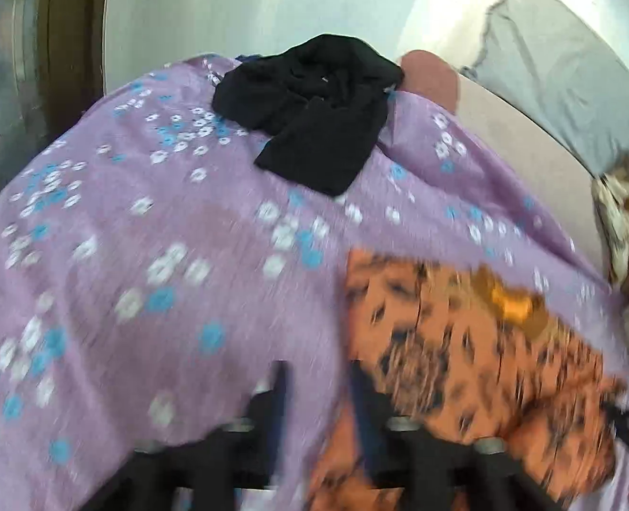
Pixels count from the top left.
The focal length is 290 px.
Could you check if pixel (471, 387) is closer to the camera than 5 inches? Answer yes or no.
no

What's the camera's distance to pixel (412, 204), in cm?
Pixel (412, 204) appears at a camera distance of 39.7 centimetres.

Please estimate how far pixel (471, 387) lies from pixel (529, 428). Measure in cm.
Measured point to point, pixel (471, 387) and pixel (529, 428) are 7.2 centimetres apart.

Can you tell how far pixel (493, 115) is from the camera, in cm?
Pixel (493, 115) appears at a camera distance of 44.7 centimetres.

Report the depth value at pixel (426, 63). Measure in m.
Pixel (426, 63) sits 0.488 metres from the camera.

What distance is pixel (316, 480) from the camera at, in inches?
Pixel (316, 480) appears at a camera distance of 5.7 inches.

